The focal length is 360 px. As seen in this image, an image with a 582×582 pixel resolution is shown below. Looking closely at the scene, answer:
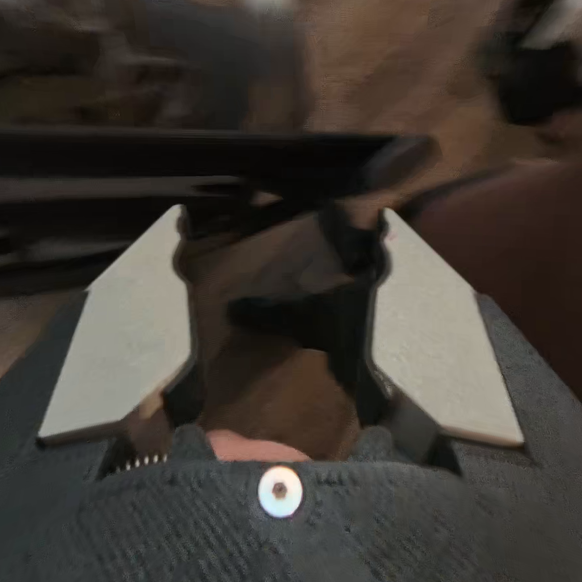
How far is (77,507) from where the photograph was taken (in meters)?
0.053

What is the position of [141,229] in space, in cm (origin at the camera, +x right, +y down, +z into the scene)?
(-11.2, -4.9, 26.1)

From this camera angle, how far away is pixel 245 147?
0.262m

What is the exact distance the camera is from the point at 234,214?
0.855ft

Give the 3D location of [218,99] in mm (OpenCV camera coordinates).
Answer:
(-73, -194, 334)

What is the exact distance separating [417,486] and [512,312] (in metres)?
0.307

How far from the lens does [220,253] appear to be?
1115 mm

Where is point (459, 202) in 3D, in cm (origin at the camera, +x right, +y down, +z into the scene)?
(18.4, -10.1, 38.7)

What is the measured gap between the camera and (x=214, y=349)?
1.118m

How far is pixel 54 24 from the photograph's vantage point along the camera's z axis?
0.839 feet

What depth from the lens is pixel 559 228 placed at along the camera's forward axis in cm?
28.0

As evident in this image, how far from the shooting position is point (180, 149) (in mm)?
228

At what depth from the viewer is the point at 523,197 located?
32.2 cm

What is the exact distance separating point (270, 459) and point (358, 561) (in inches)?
3.30

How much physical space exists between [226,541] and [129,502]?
0.014m
